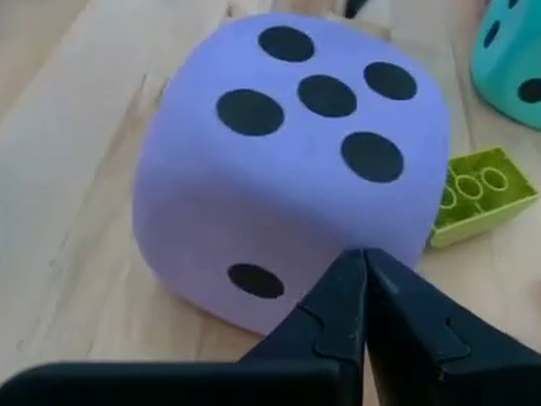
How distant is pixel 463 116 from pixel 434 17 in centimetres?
10.1

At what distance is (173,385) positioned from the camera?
0.036 meters

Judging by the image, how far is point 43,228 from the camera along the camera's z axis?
178 mm

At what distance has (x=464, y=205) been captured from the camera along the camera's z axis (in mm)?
193

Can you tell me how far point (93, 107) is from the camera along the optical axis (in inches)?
8.47

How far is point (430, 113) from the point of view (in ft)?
0.420

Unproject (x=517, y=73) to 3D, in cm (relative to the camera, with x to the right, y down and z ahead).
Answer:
(13.6, -7.1, 23.8)

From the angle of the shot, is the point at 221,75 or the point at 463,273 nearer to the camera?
the point at 221,75

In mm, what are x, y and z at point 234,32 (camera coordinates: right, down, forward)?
(-10, -49, 134)

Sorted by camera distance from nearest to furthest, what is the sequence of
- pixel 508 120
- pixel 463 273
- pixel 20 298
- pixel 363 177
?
pixel 363 177, pixel 20 298, pixel 463 273, pixel 508 120

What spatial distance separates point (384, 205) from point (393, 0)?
0.263m

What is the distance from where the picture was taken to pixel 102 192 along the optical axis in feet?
0.625

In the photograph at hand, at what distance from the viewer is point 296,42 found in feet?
0.442

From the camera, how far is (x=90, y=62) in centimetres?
23.2

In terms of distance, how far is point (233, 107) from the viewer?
0.115 metres

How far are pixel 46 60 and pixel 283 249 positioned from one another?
0.174 m

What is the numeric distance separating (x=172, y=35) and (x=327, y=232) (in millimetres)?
188

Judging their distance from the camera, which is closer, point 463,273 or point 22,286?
point 22,286

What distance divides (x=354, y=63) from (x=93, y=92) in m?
0.137

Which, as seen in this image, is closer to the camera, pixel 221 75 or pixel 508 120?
pixel 221 75

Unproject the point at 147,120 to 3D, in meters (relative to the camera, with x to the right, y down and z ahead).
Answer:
(-0.055, -0.037, 0.216)

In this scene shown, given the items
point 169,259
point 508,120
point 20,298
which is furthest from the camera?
point 508,120

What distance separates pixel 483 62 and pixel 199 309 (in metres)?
0.218
